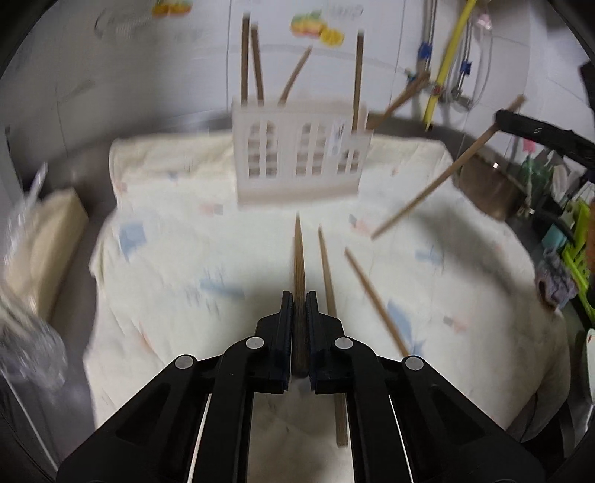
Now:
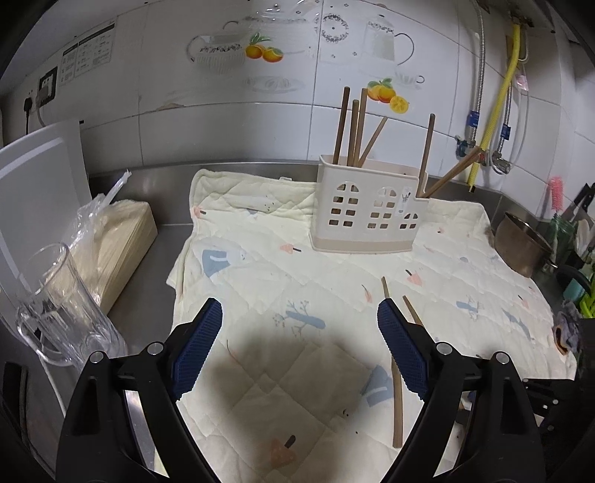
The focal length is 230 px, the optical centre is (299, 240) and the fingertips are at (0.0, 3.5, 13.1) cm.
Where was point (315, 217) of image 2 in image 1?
[236, 169]
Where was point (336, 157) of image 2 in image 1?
[244, 99]
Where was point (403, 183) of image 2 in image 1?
[332, 119]
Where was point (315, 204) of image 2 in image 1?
[234, 155]
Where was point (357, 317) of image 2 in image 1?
[284, 281]
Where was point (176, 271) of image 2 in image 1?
[96, 256]
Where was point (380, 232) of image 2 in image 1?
[314, 176]
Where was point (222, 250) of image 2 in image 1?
[140, 224]
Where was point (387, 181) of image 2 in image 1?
[311, 118]
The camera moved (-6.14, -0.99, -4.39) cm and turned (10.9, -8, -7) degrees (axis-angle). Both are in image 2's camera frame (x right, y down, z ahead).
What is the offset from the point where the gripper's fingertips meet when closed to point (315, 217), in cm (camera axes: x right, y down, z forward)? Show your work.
In image 1: (236, 169)
Lens distortion: too large to triangulate
Depth ≈ 35.7 cm
Right of the camera = (x − centre x) × depth ÷ focal length = (315 − 299) × 35.7 ÷ 230 = 2.5 cm
Down from the camera = (y − centre y) × depth ÷ focal length = (217 − 240) × 35.7 ÷ 230 = -3.6 cm
Offset = (right, down, depth) − fingertips = (2.5, -3.6, 35.7) − (0.0, 3.5, 13.1) = (2.5, -7.1, 22.6) cm
Between the fingers? no
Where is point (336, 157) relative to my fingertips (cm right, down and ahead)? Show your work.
In image 1: (244, 99)
Lens distortion: too large to triangulate
Depth ≈ 28.6 cm
Right of the camera ≈ 4.8 cm
Down from the camera ≈ -10.9 cm
Offset = (right, down, depth) − fingertips = (4.8, -10.9, 28.6) − (0.0, 3.5, 13.1) = (4.8, -14.4, 15.5) cm
Between the fingers? no
